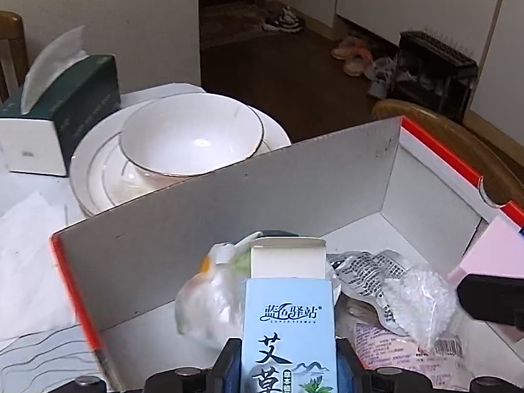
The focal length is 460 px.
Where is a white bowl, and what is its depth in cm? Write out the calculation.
Pixel: (185, 135)
Edge pixels: (121, 150), (259, 117)
Apparent size = √((259 − 121)² + (150 − 117)²) = 142 px
Physical size ≈ 11.5 cm
Depth = focal length × physical size / apparent size = 460 × 11.5 / 142 = 37.3 cm
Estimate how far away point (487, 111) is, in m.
1.824
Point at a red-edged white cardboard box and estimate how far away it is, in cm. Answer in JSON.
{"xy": [382, 185], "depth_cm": 39.8}
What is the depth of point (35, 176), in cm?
43.5
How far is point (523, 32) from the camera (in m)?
1.502
